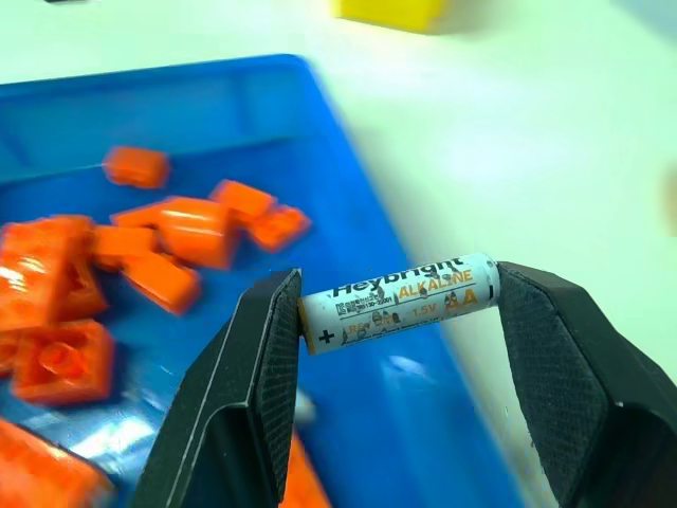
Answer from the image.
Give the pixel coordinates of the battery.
column 401, row 300
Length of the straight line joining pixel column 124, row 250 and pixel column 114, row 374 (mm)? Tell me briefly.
The Euclidean distance from pixel column 124, row 250 to pixel column 114, row 374 measures 62 mm.
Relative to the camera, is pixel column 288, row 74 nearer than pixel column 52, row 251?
No.
